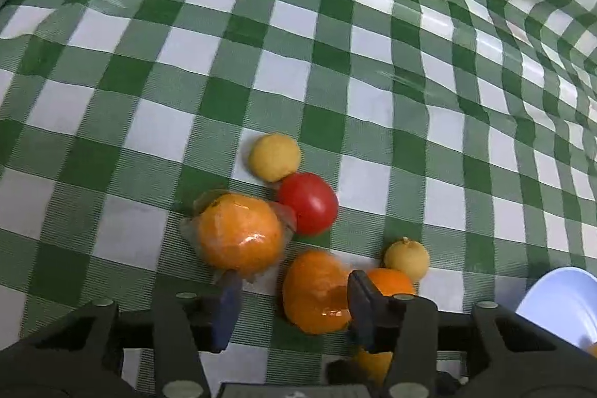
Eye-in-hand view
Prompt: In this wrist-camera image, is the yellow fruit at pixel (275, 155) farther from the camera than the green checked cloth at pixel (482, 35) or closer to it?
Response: Closer

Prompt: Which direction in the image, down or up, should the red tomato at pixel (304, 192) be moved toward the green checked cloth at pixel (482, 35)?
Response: Up

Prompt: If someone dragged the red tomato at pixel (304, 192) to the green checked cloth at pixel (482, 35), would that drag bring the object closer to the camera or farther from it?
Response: Farther

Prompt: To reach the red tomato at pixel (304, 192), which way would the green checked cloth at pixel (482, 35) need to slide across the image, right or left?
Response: Left

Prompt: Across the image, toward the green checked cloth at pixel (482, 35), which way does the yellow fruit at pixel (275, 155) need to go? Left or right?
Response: Right

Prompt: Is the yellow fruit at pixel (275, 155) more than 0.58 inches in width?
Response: Yes

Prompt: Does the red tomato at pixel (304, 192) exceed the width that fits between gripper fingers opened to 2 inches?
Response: No

